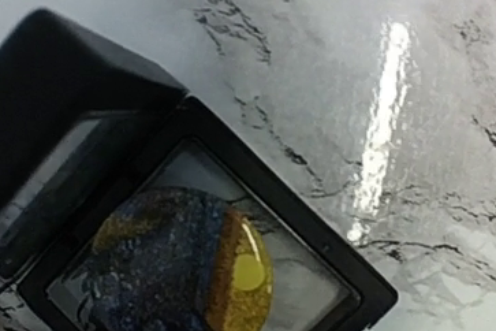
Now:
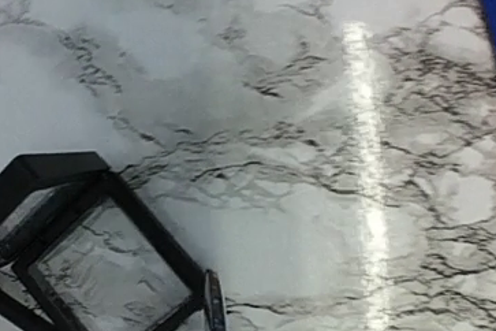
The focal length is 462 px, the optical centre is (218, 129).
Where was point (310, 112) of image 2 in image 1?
out of view
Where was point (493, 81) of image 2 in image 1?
out of view
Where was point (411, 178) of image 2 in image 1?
out of view
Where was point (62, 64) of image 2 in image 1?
out of view
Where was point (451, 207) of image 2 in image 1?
out of view
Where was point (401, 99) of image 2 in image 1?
out of view
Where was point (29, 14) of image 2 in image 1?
out of view
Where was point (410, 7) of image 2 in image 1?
out of view
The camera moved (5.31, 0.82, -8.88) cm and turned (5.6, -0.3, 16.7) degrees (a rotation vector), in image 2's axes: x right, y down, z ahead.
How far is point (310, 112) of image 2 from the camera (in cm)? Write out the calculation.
Match in image 1: out of view, so can't triangulate
Depth ~ 19.1 cm
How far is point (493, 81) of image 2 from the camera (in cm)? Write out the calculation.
Match in image 1: out of view, so can't triangulate
Depth ~ 18.1 cm
